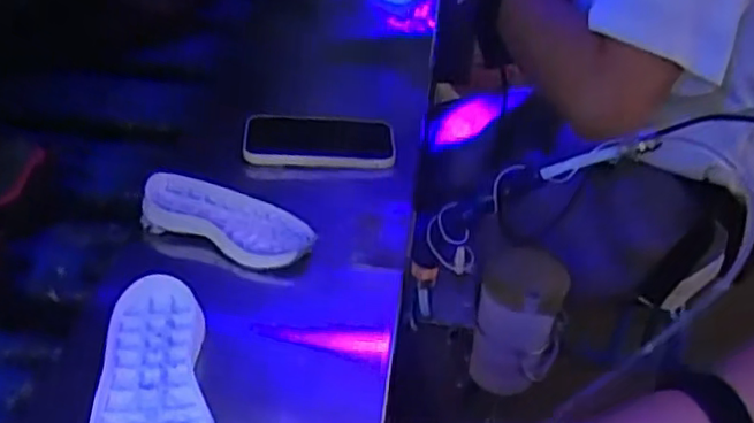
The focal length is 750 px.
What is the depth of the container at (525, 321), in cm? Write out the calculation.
Edges: (530, 247), (505, 396)
Actual span ≈ 14.1 cm
Span in pixels = √((530 − 505)² + (396 − 247)²) = 151 px
Depth = focal length × actual span ÷ span in pixels = 750 × 14.1 ÷ 151 = 70.0 cm
